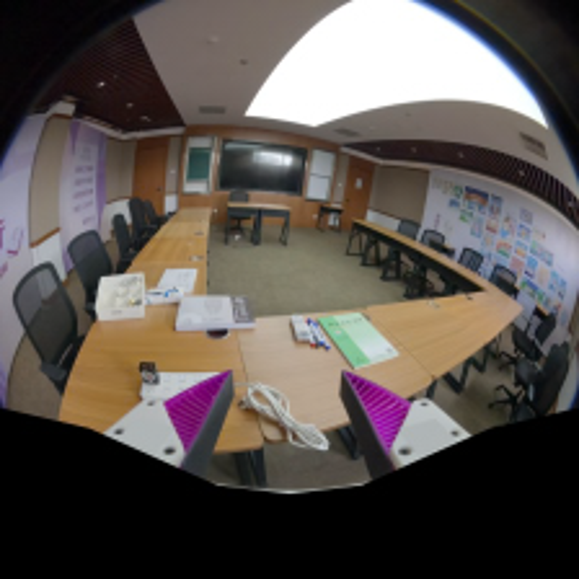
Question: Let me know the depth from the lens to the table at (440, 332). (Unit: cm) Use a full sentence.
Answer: In this image, the depth of the table at (440, 332) is roughly 89.6 centimetres.

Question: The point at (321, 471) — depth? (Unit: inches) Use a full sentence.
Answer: From the lens, the point at (321, 471) is about 35.6 inches away.

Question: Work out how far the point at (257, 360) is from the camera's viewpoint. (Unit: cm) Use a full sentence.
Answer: The point at (257, 360) has a depth from the camera of 64.5 centimetres.

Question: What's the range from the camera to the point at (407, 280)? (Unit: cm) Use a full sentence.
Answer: In this image, the depth of the point at (407, 280) is roughly 360.0 centimetres.

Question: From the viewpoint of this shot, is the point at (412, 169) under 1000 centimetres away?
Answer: yes

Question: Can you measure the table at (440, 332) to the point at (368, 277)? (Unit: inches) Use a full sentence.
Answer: In the real scene, the table at (440, 332) and the point at (368, 277) are separated by 105.8 inches, point to point.

